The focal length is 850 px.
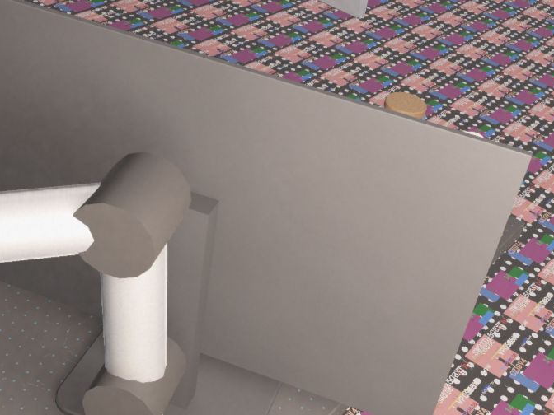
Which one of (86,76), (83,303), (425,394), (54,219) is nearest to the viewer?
(54,219)

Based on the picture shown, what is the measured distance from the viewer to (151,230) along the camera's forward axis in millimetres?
614

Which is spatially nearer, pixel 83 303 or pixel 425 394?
pixel 425 394

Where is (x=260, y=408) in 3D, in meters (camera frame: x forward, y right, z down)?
(0.946, -0.018, 0.223)

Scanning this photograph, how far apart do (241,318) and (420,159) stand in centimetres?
27.3

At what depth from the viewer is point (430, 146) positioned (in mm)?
688

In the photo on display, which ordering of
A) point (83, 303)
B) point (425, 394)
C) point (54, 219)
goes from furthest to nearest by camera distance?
point (83, 303) > point (425, 394) > point (54, 219)

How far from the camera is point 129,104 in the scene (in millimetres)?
766

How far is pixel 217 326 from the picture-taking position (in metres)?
0.883

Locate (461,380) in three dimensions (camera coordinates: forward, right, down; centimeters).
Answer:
(212.4, 46.1, 43.5)

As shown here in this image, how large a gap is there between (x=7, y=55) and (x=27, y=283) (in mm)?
277

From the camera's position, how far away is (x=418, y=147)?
2.272 feet

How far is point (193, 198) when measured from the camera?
0.787 metres

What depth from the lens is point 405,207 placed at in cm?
72.8

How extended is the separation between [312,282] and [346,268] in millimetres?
41

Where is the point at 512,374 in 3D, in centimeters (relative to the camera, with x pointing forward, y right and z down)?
(216.7, 60.2, 42.7)

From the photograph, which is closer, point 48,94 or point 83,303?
point 48,94

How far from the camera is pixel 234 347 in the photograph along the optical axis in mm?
892

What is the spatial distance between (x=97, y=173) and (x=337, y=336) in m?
0.281

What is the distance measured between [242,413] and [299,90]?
1.325ft

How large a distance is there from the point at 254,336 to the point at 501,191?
1.024ft

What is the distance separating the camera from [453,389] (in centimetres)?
209.8
